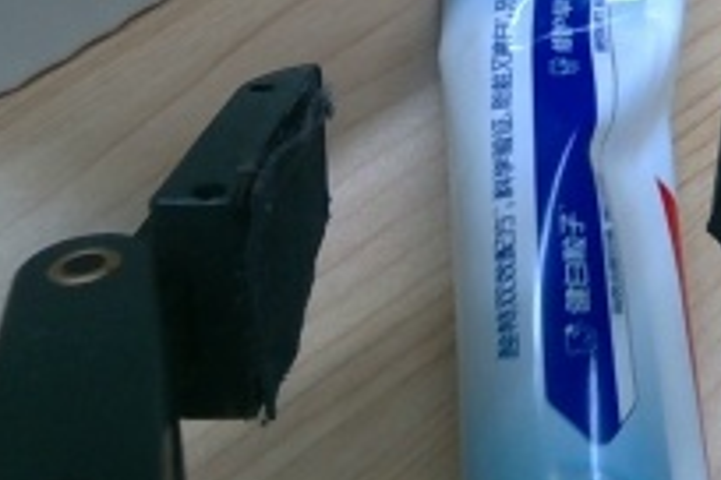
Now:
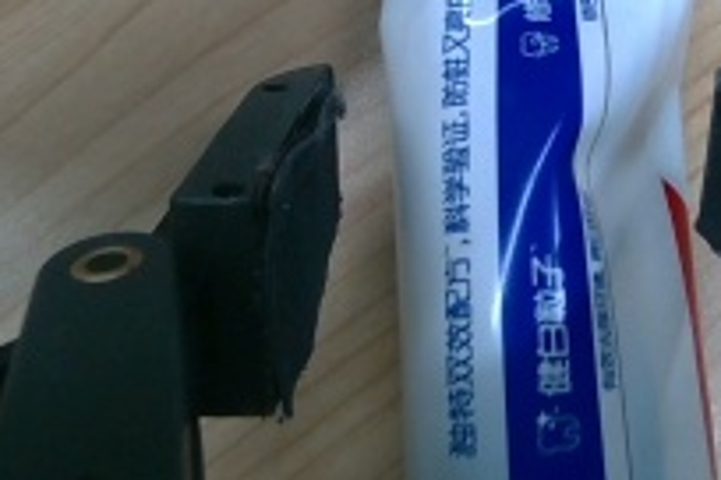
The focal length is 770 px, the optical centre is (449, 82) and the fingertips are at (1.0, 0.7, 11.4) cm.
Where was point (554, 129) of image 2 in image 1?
[576, 126]
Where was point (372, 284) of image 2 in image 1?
[434, 255]
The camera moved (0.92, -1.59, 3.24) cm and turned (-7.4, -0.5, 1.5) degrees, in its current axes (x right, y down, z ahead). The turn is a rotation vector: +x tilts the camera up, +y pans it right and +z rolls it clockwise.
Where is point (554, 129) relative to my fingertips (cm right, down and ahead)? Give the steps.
Same point in image 1: (576, 126)
Lens distortion: small
With the camera's turn undone = (576, 126) rotated by (7.4, 0.5, -1.5) degrees = (583, 23)
Shift in y = 23 - 129 = -106 px
Pixels from centre = 23 - 82 = -59 px
Depth = (focal length * move down - pixels from centre * move ahead) / shift = (770 * (-1.59) - (-59) * 3.24) / (-106) = (-1224.3 - (-191.16)) / (-106) = -1033.14 / (-106) = 9.7 cm
Right of the camera = (x - centre x) * depth / focal length = (554 - 449) * 9.7 / 770 = 1.3 cm
Down from the camera = (y - centre y) * depth / focal length = (129 - 82) * 9.7 / 770 = 0.6 cm
Offset = (right, down, depth) - fingertips = (1.3, 0.6, 9.7) - (1.0, 0.7, 11.4) = (0.3, -0.1, -1.7) cm
Between the fingers? yes
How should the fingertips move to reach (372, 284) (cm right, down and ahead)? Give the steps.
Same point in image 1: (434, 255)
Lens distortion: small
With the camera's turn undone = (434, 255) rotated by (7.4, 0.5, -1.5) degrees = (444, 153)
Shift in y = 153 - 284 = -131 px
Pixels from centre = 153 - 82 = 71 px
Depth = (focal length * move down - pixels from centre * move ahead) / shift = (770 * (-1.59) - 71 * 3.24) / (-131) = (-1224.3 - 230.04) / (-131) = -1454.34 / (-131) = 11.1 cm
Right of the camera = (x - centre x) * depth / focal length = (372 - 449) * 11.1 / 770 = -1.1 cm
Down from the camera = (y - centre y) * depth / focal length = (284 - 82) * 11.1 / 770 = 2.9 cm
Offset = (right, down, depth) - fingertips = (-1.1, 2.9, 11.1) - (1.0, 0.7, 11.4) = (-2.1, 2.2, -0.3) cm
Between the fingers? no
